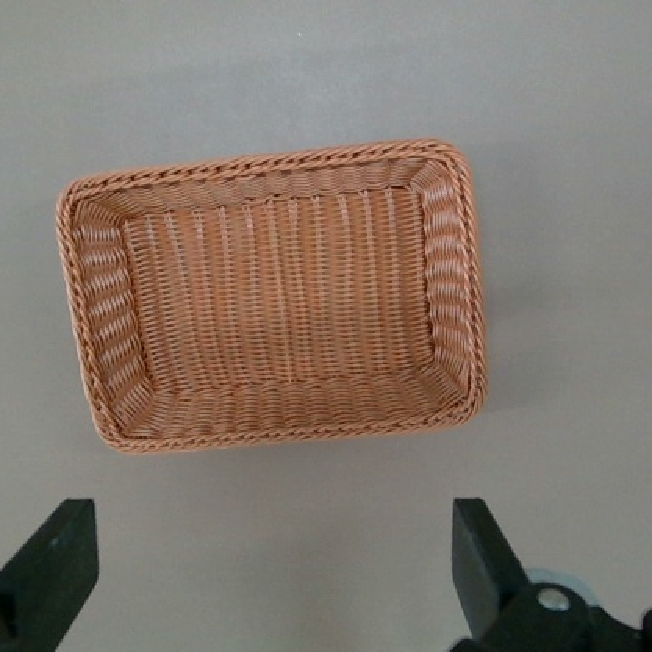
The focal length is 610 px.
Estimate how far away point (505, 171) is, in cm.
54.0
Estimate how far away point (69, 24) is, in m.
0.530
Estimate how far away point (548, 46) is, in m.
0.521
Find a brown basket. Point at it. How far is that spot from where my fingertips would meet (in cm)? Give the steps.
Where the fingertips would meet: pixel (276, 512), depth ≈ 16.4 cm
Brown basket: pixel (279, 164), depth ≈ 49.1 cm
Ahead = object depth − fingertip depth = 49.1 − 16.4 = 32.7 cm
Right of the fingertips ≈ -1.8 cm
Down from the fingertips ≈ -15.8 cm
Distance = √(ahead² + right² + down²) = √(32.7² + (-1.8)² + (-15.8)²) = 36.4 cm
